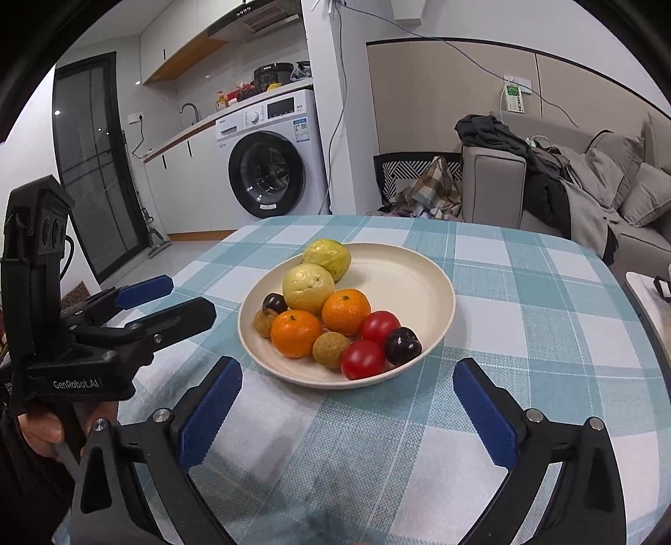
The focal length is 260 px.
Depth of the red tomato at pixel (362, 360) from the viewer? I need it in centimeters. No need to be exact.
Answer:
16 cm
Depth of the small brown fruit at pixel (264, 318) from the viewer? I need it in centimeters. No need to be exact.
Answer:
21 cm
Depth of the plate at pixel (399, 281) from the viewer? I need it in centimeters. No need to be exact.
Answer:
27 cm
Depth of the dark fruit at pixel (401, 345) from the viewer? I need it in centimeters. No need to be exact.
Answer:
16 cm
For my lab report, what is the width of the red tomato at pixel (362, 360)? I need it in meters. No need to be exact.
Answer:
0.03 m
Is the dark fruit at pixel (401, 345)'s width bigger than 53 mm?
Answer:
No
